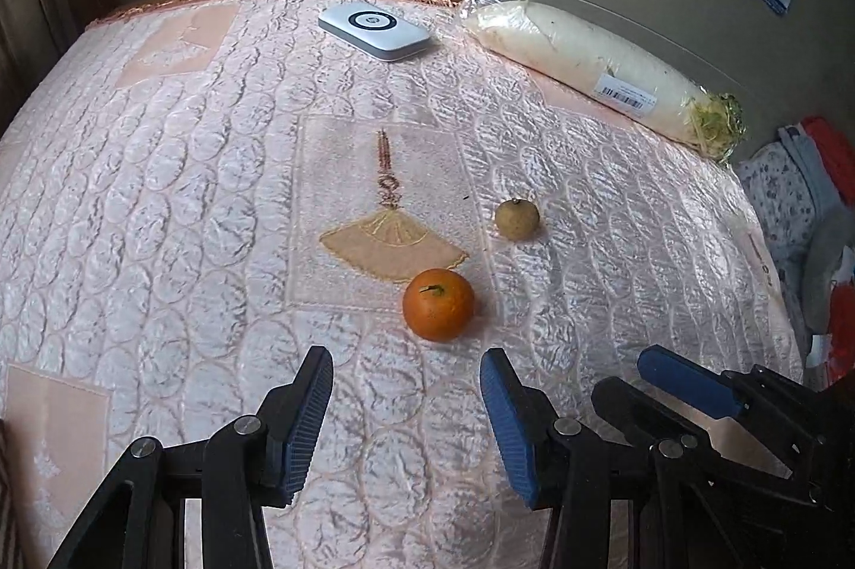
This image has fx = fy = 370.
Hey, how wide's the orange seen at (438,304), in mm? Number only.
31
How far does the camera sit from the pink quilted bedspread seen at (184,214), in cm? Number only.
17.8
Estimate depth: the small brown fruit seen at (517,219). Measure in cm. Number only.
18.7
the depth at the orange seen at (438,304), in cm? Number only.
15.1
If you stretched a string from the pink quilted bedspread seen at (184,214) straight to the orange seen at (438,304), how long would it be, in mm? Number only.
148
